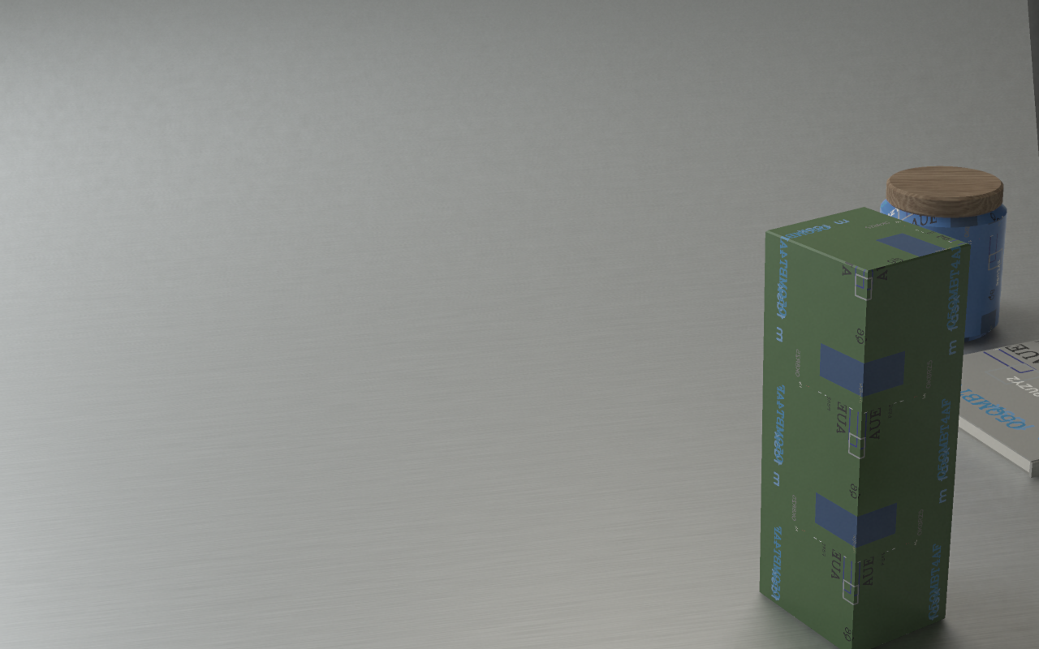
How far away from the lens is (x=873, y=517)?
2.373ft

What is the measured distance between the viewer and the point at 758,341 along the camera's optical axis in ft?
3.662

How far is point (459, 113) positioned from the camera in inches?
70.30

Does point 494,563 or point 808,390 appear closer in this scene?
point 808,390

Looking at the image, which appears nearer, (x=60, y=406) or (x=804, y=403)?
(x=804, y=403)

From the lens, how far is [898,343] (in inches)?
27.40

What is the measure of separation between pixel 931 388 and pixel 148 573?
43.0cm

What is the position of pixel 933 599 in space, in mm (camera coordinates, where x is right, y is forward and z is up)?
(204, 764, -136)

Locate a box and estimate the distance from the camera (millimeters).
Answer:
(860, 423), 700 millimeters

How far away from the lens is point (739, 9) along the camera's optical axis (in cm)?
230.2

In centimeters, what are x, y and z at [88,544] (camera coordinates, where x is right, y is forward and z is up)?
(-24.6, 88.2, -12.6)

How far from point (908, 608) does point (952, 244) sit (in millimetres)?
184

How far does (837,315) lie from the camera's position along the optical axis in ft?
2.289

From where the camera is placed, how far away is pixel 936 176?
110.4 cm

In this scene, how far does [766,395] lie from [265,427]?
38.9 cm

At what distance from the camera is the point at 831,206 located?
140.2 centimetres

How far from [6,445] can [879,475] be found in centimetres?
58.0

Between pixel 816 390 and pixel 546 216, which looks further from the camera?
pixel 546 216
